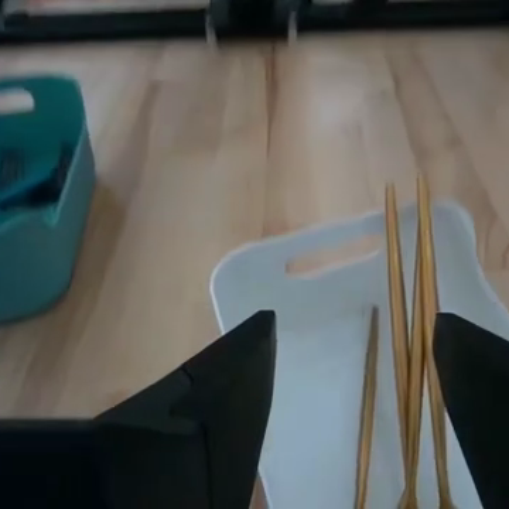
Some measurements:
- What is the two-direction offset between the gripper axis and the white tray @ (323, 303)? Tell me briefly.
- Move the gripper 0.9cm left and 7.3cm down.
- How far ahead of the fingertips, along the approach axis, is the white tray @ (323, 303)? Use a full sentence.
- The approach depth from the fingertips to the white tray @ (323, 303) is about 17.3cm.
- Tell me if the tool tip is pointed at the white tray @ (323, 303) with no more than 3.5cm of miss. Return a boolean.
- False
